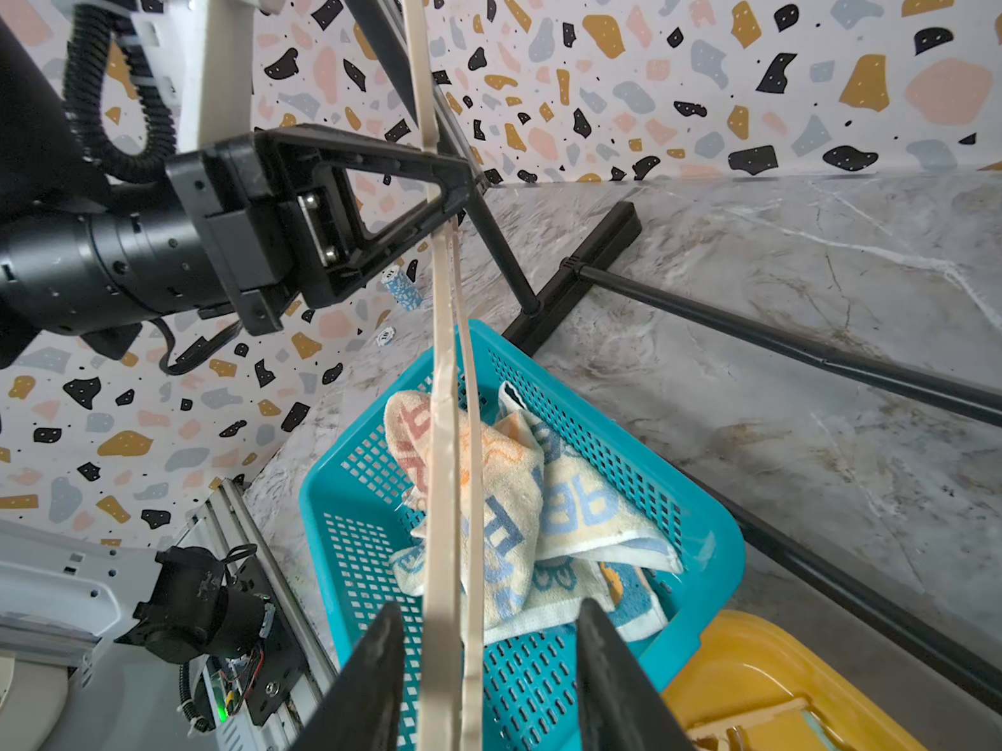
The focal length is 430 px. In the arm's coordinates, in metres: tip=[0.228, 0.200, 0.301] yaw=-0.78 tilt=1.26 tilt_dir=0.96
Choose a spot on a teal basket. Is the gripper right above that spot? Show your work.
Teal basket: pixel (361, 523)
Spot straight below the gripper: (691, 749)
Error right in the picture ≈ -0.283 m
Error up in the picture ≈ 0.187 m
Picture right, in the arm's axes = (cos(yaw), sin(yaw)) = (cos(-0.78), sin(-0.78)) = (0.711, -0.703)
Picture up, in the arm's axes = (-sin(yaw), cos(yaw)) = (0.703, 0.711)
Move = error right × picture right + error up × picture up = -0.283 × (0.711, -0.703) + 0.187 × (0.703, 0.711) = (-0.070, 0.332) m
Goal = tip + move = (0.228, 0.200) + (-0.070, 0.332) = (0.158, 0.532) m
Distance to move = √((-0.070)² + 0.332²) = 0.339 m
Lined up (within 0.02 m)? 0.339 ≥ 0.02, so no
